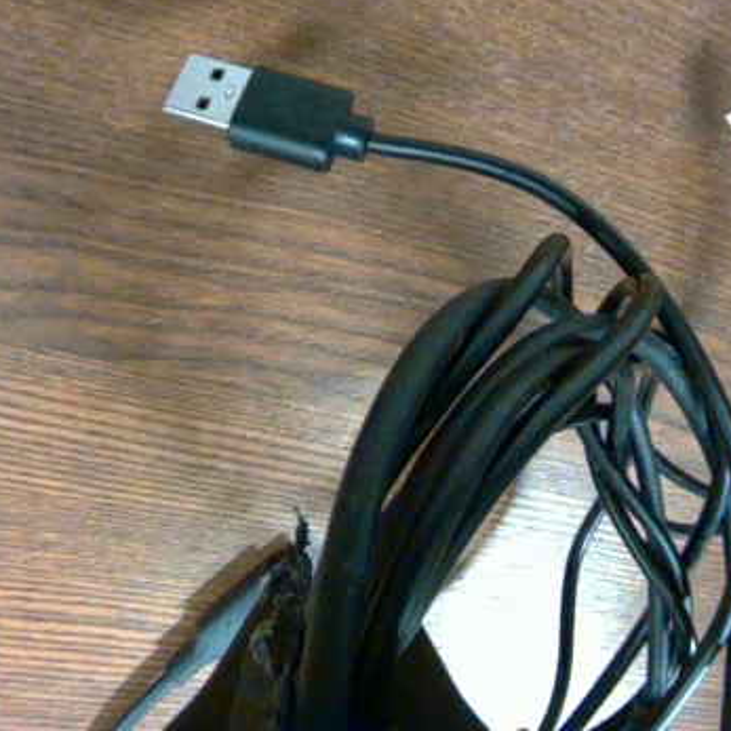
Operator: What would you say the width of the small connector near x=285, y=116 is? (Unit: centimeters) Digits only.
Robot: 1.5
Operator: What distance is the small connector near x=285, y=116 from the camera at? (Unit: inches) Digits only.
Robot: 4.8
